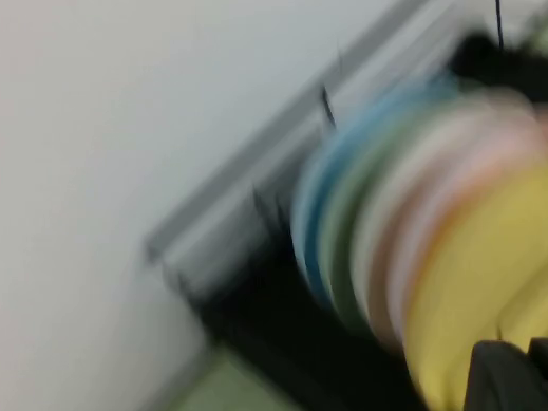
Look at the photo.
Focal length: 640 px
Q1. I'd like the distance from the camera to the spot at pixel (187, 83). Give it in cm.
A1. ~42.4 cm

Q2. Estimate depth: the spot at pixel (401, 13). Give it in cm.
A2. ~55.2 cm

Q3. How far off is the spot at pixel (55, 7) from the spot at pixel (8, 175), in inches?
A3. ~3.9 in

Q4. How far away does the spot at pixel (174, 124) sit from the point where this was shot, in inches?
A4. ~17.1 in

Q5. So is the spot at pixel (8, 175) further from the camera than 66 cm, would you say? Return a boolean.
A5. False

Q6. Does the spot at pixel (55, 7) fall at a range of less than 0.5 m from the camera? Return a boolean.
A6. True

